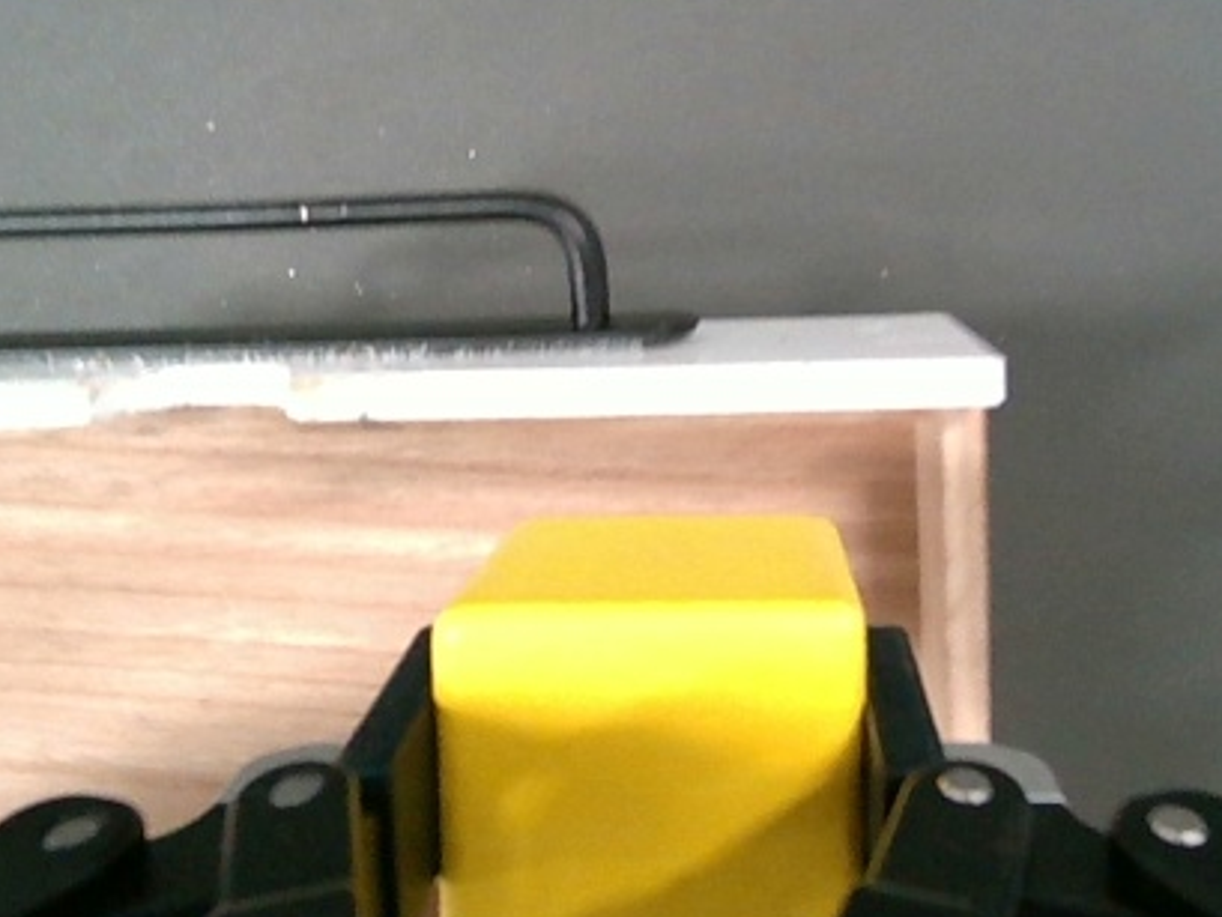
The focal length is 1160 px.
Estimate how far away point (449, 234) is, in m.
0.412
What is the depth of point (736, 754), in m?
0.131
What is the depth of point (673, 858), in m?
0.132
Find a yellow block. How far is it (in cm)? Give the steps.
Pixel: (649, 679)
Opposite edges: (440, 761), (858, 761)
Size in pixels = 858 − 440 = 418 px
Real size ≈ 4.8 cm
Depth = focal length × real size ÷ size in pixels = 1160 × 4.8 ÷ 418 = 13.3 cm
